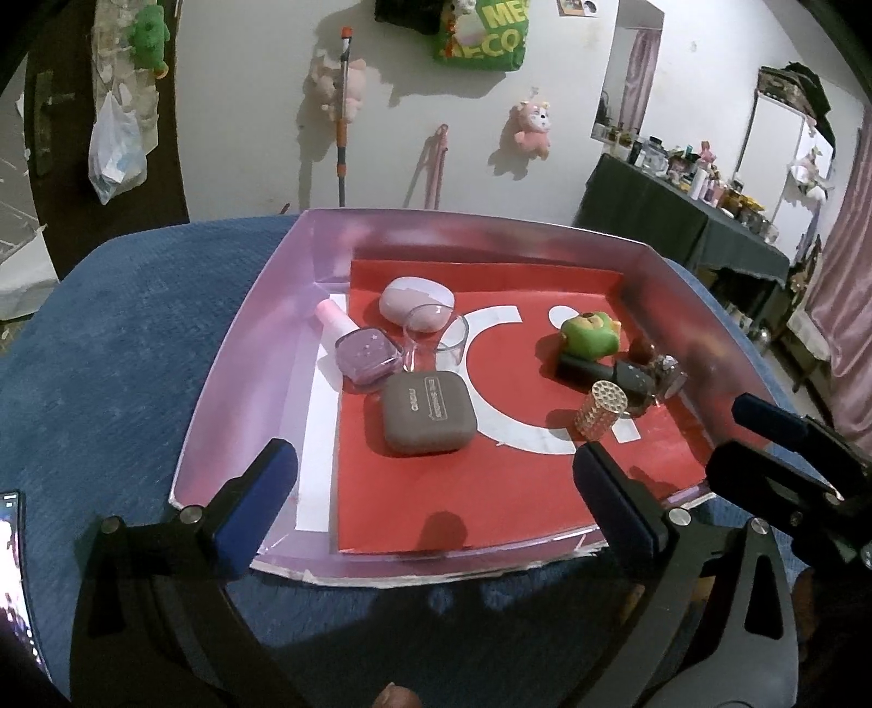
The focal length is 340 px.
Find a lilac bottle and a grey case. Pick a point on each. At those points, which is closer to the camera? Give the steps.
Lilac bottle: pixel (368, 357), depth ~ 19.7 cm
Grey case: pixel (428, 414), depth ~ 17.1 cm
Compare the depths: 17.1 < 19.7
Closer: grey case
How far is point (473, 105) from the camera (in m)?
1.057
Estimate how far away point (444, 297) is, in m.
0.237
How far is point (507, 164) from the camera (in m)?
1.260
